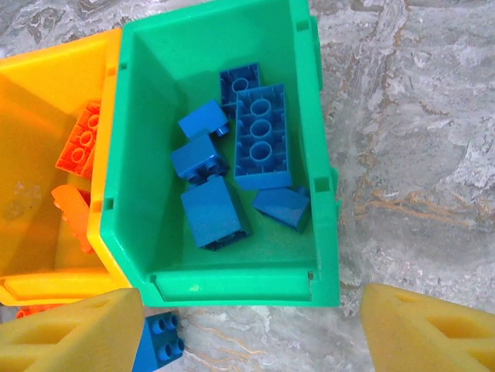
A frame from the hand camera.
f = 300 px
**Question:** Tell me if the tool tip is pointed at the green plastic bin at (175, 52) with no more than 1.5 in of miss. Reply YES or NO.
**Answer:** NO.

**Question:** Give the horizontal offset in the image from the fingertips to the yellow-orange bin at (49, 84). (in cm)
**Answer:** Left: 16 cm.

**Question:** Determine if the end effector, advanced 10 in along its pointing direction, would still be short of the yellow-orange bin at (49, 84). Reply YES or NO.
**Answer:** NO.

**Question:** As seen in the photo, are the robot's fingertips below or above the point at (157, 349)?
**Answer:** Above.

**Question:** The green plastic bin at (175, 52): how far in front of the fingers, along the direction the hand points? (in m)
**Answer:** 0.16 m.

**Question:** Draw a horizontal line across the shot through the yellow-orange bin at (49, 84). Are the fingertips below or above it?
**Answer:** Below.

